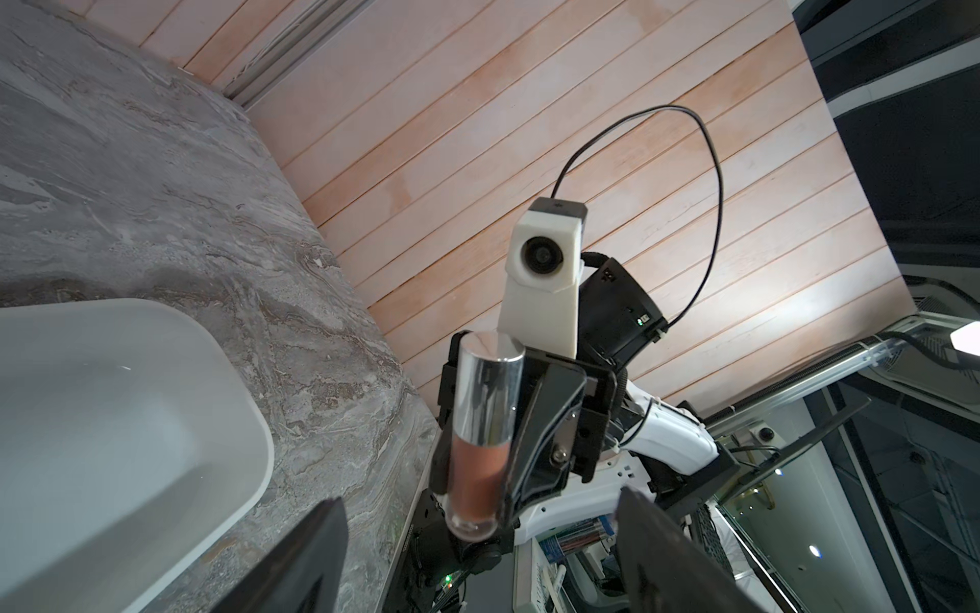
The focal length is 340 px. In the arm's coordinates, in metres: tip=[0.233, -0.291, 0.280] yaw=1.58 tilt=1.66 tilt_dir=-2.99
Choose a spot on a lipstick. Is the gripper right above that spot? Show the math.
Lipstick: pixel (480, 440)
Where the gripper would land: below the picture
Error right in the picture ≈ -0.001 m
Error up in the picture ≈ 0.027 m
Picture right, in the arm's axes = (cos(yaw), sin(yaw)) = (cos(1.58), sin(1.58)) = (-0.009, 1.000)
Picture up, in the arm's axes = (-sin(yaw), cos(yaw)) = (-1.000, -0.009)
Move = error right · picture right + error up · picture up = -0.001 · (-0.009, 1.000) + 0.027 · (-1.000, -0.009) = (-0.027, -0.001) m
New position = tip + move = (0.233, -0.291) + (-0.027, -0.001) = (0.206, -0.292) m
Distance to move = √((-0.027)² + (-0.001)²) = 0.027 m
Lined up (within 0.02 m)? 0.027 ≥ 0.02, so no
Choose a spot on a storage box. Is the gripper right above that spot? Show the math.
Storage box: pixel (132, 425)
Where the gripper would land: below the picture
Error right in the picture ≈ -0.087 m
Error up in the picture ≈ 0.143 m
Picture right, in the arm's axes = (cos(yaw), sin(yaw)) = (cos(1.58), sin(1.58)) = (-0.009, 1.000)
Picture up, in the arm's axes = (-sin(yaw), cos(yaw)) = (-1.000, -0.009)
Move = error right · picture right + error up · picture up = -0.087 · (-0.009, 1.000) + 0.143 · (-1.000, -0.009) = (-0.142, -0.088) m
New position = tip + move = (0.233, -0.291) + (-0.142, -0.088) = (0.091, -0.379) m
Distance to move = √((-0.142)² + (-0.088)²) = 0.167 m
Lined up (within 0.02 m)? 0.167 ≥ 0.02, so no
